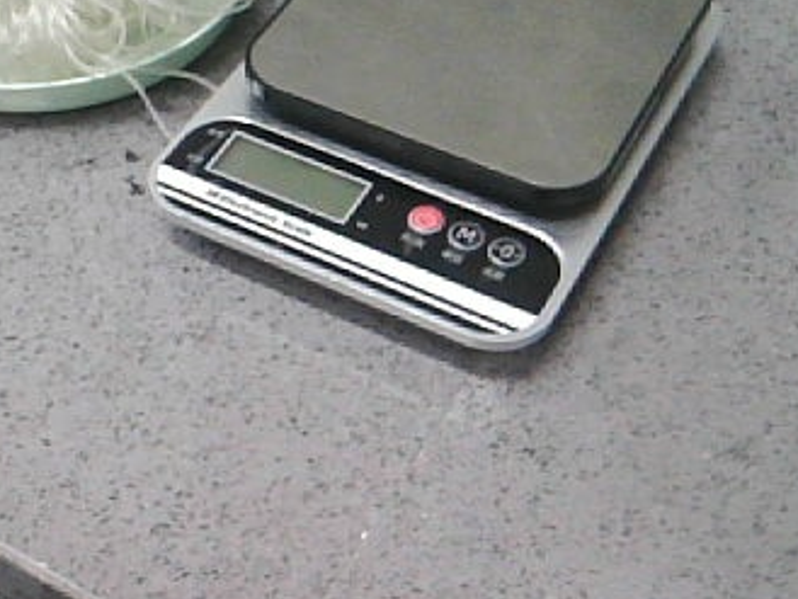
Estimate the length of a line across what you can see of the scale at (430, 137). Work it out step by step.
True size ≈ 14.1 cm
Edge pixels: (285, 6), (624, 200)
Size in pixels = √((624 − 285)² + (200 − 6)²) = 391 px
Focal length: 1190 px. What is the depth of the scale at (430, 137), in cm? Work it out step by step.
Depth = focal length × true size ÷ size in pixels = 1190 × 14.1 ÷ 391 = 42.9 cm
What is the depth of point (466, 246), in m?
0.392
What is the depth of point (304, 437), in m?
0.377
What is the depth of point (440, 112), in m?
0.409
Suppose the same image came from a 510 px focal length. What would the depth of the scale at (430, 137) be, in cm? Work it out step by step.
Depth = focal length × true size ÷ size in pixels = 510 × 14.1 ÷ 391 = 18.4 cm
